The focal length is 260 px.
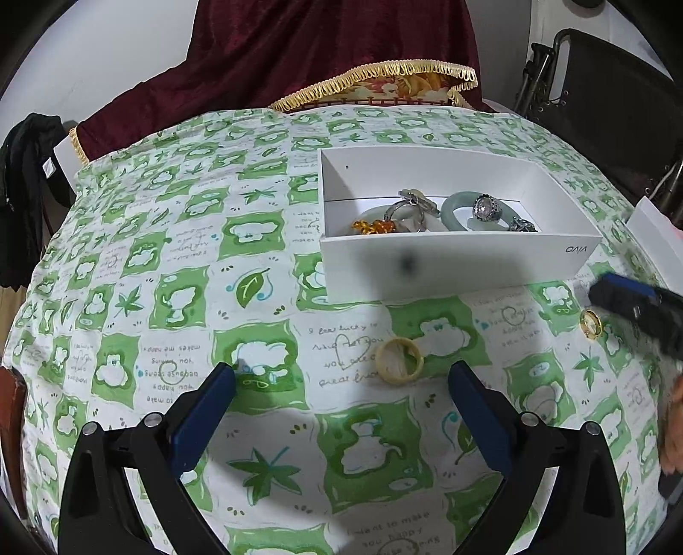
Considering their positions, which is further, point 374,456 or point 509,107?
point 509,107

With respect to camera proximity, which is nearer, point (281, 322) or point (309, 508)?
point (309, 508)

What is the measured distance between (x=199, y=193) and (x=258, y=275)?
130mm

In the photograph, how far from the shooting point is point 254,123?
0.314 metres

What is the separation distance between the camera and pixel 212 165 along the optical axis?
0.241 metres

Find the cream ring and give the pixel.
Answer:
(399, 360)

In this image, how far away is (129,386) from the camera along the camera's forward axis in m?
0.102

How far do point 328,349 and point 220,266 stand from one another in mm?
86

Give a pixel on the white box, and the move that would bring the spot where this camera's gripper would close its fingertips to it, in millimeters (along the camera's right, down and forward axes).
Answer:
[452,268], offset (53, -45, -11)

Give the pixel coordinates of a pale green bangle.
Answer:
[459, 209]

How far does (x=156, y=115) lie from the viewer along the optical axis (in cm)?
25.2

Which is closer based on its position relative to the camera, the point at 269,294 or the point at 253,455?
the point at 253,455

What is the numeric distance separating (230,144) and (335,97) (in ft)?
0.647

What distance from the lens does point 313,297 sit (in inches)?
5.40

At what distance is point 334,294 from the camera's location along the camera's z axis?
131mm

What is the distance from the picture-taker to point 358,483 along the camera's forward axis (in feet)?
0.278

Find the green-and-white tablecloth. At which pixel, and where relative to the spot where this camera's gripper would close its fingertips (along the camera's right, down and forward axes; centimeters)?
[170, 238], offset (-13.2, -7.4, 3.8)

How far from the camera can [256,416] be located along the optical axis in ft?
0.330

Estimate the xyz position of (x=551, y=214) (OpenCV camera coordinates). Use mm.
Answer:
(168, -61, 155)

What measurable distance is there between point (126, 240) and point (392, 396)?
0.243m

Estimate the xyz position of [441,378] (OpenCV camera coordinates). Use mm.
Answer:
(46, 41, 110)
